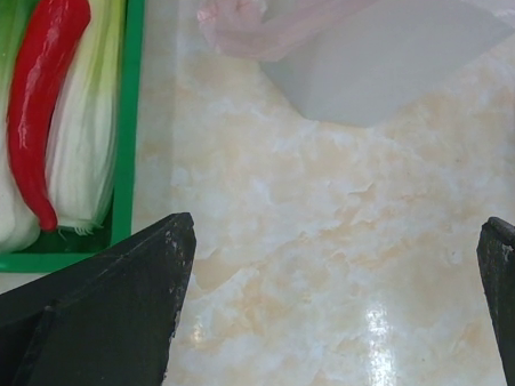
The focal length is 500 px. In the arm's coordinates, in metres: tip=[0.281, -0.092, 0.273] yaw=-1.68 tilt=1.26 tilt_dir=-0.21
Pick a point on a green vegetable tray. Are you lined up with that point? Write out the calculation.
Green vegetable tray: pixel (58, 248)
Spot straight below the gripper: (233, 309)
Gap right in the image ≈ -0.123 m
Gap up in the image ≈ 0.032 m
Image right, in the arm's axes = (cos(yaw), sin(yaw)) = (cos(-1.68), sin(-1.68)) = (-0.109, -0.994)
Image up, in the arm's axes = (-sin(yaw), cos(yaw)) = (0.994, -0.109)
Move = gap right × image right + gap up × image up = -0.123 × (-0.109, -0.994) + 0.032 × (0.994, -0.109) = (0.045, 0.119) m
Goal = tip + move = (0.281, -0.092) + (0.045, 0.119) = (0.326, 0.027) m
Length of the move = √(0.045² + 0.119²) = 0.127 m
Lined up (within 0.02 m)? 0.127 ≥ 0.02, so no
